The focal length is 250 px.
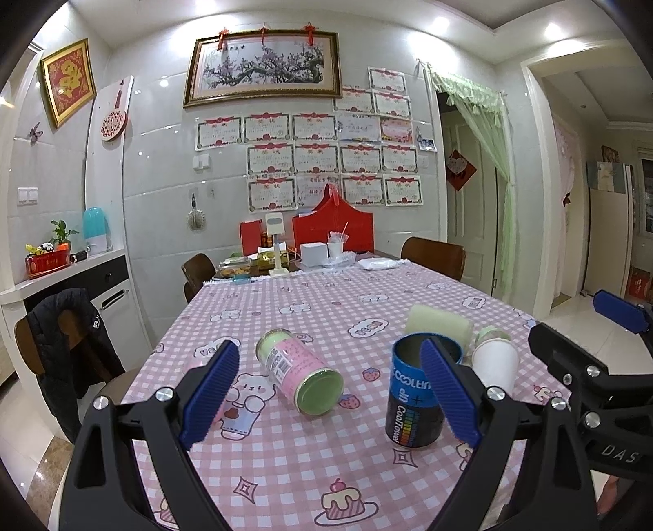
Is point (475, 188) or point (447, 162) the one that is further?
point (447, 162)

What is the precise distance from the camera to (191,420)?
0.064m

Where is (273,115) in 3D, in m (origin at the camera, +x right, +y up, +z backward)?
(-0.318, 0.908, -1.221)

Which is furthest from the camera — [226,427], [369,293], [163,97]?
[163,97]

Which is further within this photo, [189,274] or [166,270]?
[166,270]

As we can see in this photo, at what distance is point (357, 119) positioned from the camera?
133.3 cm

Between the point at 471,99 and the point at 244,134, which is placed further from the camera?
the point at 471,99

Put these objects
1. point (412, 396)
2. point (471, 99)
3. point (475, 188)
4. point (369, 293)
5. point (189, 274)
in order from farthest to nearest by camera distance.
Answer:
point (475, 188), point (471, 99), point (189, 274), point (369, 293), point (412, 396)

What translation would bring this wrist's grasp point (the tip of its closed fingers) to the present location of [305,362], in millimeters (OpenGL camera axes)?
(-26, -68, -146)

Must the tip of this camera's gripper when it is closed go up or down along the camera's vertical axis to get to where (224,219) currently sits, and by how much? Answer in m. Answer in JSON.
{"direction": "up", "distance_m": 0.333}

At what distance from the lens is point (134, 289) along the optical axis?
123.2 centimetres

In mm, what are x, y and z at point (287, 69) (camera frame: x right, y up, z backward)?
(-251, 1234, -1143)

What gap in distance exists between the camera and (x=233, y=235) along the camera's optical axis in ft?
4.384

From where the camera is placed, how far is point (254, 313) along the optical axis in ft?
1.945

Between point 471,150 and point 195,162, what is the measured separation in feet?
7.630

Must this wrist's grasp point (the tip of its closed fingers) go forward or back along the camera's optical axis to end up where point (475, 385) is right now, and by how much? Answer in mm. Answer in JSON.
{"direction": "back", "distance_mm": 56}

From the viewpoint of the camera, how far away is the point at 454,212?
2280 millimetres

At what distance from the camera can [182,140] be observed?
1.127 meters

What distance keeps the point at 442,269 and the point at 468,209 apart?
1.605 meters

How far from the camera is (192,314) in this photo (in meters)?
0.577

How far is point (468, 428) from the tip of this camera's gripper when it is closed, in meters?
0.084

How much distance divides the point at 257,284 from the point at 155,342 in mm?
1140

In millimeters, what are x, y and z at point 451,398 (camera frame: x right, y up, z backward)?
(47, -48, -79)

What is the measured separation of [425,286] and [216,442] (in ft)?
2.153

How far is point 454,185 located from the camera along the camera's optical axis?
86.43 inches

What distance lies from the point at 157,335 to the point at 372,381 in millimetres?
1581

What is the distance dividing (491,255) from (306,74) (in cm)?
217.3
